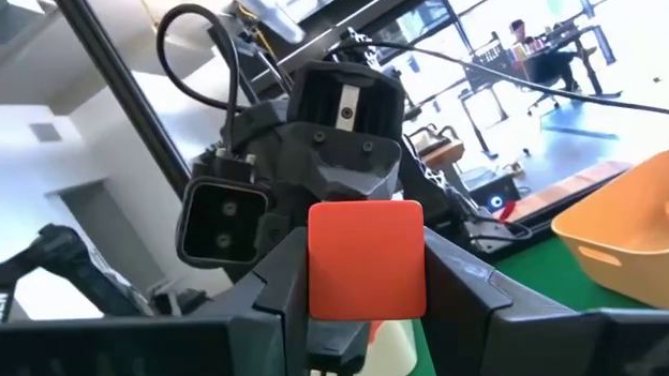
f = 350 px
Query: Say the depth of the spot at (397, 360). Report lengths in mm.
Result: 422 mm or so.
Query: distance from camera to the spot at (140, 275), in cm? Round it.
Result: Depth: 378 cm.
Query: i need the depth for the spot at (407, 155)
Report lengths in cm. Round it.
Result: I'd estimate 53 cm.
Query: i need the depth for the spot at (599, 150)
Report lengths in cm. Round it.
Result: Somewhere near 253 cm.
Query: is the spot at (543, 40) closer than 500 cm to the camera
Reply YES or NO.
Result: YES.
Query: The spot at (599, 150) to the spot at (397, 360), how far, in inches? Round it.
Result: Close to 113 in.
